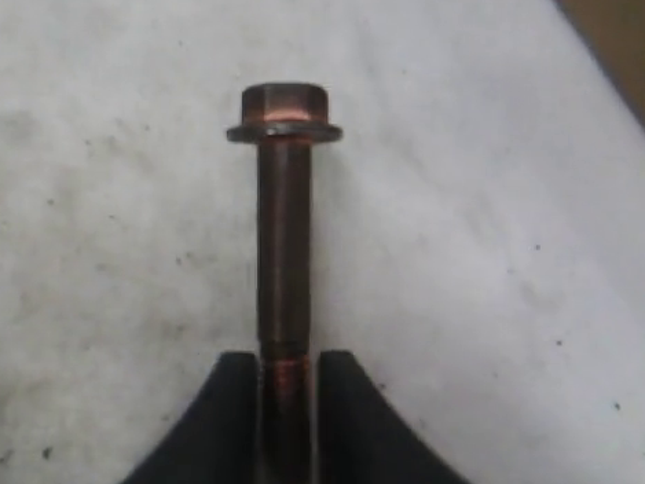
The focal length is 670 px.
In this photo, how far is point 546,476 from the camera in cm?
14.7

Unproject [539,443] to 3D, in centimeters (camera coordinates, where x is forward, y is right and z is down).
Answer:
(14.7, 4.6, 4.2)

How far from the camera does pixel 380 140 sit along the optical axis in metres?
0.14

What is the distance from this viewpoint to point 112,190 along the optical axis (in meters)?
0.13

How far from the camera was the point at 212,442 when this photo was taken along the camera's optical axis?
8.6 centimetres

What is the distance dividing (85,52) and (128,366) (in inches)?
2.43

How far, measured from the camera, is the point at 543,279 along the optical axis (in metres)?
0.15

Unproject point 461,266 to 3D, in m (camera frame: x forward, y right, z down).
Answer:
(0.146, 0.030, 0.005)

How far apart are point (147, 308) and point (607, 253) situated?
100 millimetres

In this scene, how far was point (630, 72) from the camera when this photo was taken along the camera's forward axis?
0.493 feet

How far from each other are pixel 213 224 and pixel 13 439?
0.05 metres

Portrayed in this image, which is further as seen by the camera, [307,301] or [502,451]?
[502,451]

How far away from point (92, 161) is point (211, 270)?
0.102 feet

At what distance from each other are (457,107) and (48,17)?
0.283 ft

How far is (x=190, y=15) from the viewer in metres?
0.14

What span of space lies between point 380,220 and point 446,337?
0.03 meters

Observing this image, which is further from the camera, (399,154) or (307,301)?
(399,154)

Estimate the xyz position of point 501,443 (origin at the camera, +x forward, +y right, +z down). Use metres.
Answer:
(0.145, 0.037, 0.042)

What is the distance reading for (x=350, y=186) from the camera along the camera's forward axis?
0.462 ft

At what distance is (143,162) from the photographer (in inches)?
5.16

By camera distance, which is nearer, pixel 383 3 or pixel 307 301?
pixel 307 301
